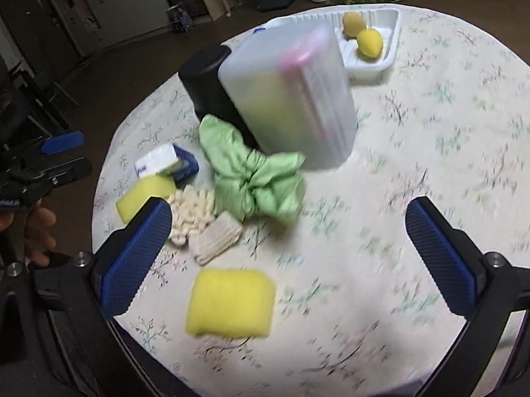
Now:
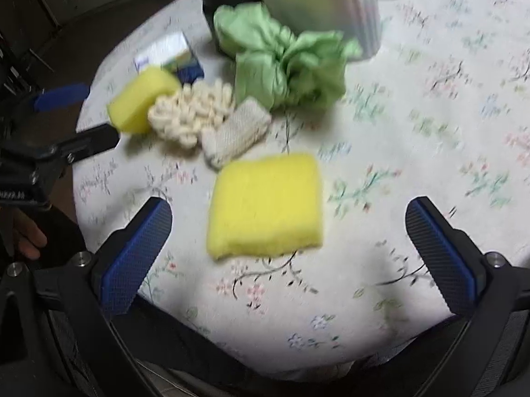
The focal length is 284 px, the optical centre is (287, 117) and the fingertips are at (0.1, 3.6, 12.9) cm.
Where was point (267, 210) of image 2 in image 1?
[228, 309]
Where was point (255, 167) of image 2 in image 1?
[222, 275]
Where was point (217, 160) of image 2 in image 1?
[200, 258]
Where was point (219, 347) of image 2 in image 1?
[193, 390]
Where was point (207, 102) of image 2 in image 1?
[193, 210]
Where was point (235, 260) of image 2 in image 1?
[208, 336]
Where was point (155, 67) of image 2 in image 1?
[151, 176]
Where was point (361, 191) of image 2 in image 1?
[305, 298]
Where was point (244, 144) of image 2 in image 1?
[221, 248]
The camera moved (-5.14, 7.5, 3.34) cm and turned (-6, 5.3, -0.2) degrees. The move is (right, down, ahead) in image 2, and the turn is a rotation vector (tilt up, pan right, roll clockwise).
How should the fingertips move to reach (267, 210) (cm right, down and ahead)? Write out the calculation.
Same point in image 1: (228, 309)
Lens distortion: too large to triangulate
Depth by eye: about 14.9 cm
Right of the camera: about -1.1 cm
Down from the camera: about 5.1 cm
From the fingertips = (right, down, depth) - fingertips = (-1.1, 5.1, 14.9) - (0.1, 3.6, 12.9) = (-1.2, 1.5, 2.0) cm
Would closing now pinch that exact spot? no
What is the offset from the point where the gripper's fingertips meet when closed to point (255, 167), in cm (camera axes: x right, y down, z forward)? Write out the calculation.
Same point in image 1: (222, 275)
Lens distortion: too large to triangulate
Depth by eye: about 17.0 cm
Right of the camera = (x - centre x) * depth / focal length = (255 - 287) * 17.0 / 284 = -1.9 cm
Down from the camera = (y - centre y) * depth / focal length = (167 - 117) * 17.0 / 284 = 3.0 cm
From the fingertips = (right, down, depth) - fingertips = (-1.9, 3.0, 17.0) - (0.1, 3.6, 12.9) = (-2.0, -0.6, 4.1) cm
Would closing now pinch that exact spot? no
